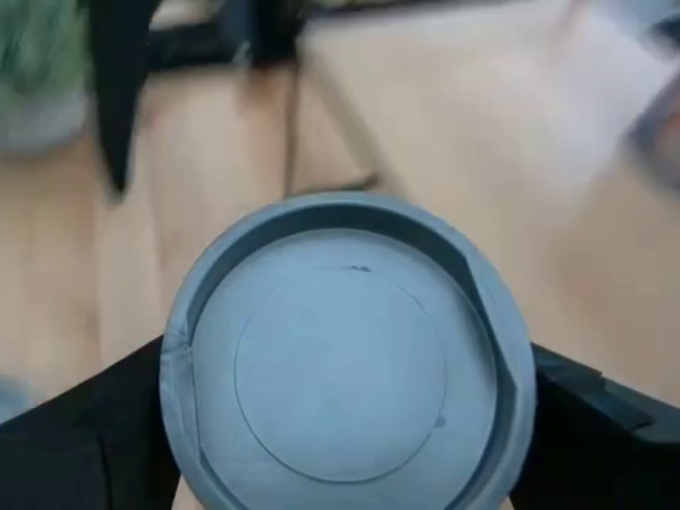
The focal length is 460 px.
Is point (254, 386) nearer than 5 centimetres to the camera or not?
no
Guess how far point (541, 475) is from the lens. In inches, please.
3.1 inches.
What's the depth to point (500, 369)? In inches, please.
Roughly 3.2 inches.
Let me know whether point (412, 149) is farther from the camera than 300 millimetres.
no
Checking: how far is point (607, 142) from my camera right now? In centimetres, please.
It's 22.8 centimetres away.
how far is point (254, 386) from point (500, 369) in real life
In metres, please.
It comes to 0.042 metres.
